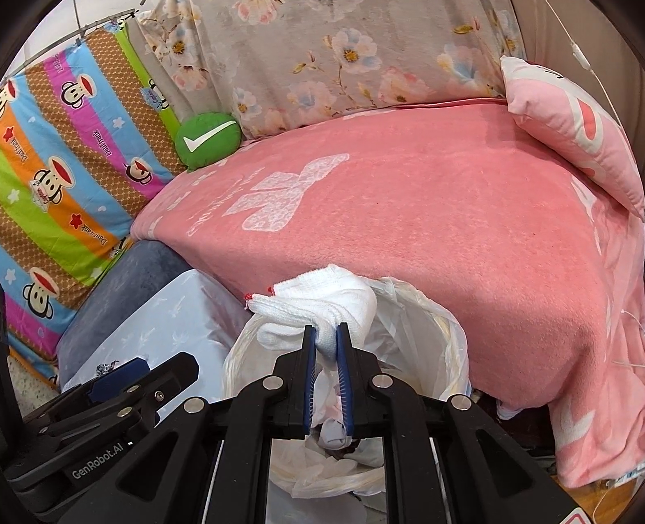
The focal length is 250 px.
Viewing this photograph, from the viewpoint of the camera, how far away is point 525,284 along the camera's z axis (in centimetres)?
19.3

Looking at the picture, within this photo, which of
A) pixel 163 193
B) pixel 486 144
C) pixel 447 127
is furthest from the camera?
pixel 163 193

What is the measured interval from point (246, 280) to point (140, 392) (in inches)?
16.18

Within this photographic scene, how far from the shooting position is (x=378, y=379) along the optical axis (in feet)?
0.25

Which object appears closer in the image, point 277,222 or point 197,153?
point 277,222

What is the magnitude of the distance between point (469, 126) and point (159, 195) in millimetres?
1249

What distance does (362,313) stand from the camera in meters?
0.14

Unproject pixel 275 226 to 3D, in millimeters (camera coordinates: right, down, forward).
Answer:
(-77, -59, 414)

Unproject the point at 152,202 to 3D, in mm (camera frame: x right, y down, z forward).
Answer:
(-799, -289, 982)

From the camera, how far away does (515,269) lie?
0.21 m

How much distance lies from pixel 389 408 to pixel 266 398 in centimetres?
3.8

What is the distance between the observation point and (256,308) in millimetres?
132

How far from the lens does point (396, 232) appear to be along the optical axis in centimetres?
30.5

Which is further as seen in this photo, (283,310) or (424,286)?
(424,286)

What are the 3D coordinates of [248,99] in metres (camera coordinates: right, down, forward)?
(-0.324, -0.717, 0.925)

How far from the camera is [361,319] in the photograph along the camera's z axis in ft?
0.44

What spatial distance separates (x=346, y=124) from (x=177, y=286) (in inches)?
26.54

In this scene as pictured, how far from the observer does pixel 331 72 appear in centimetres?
70.1

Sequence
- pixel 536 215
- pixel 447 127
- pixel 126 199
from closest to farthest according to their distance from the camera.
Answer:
pixel 536 215, pixel 447 127, pixel 126 199

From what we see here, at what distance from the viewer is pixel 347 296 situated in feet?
0.45

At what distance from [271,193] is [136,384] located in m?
0.49

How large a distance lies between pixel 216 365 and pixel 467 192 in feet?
1.38
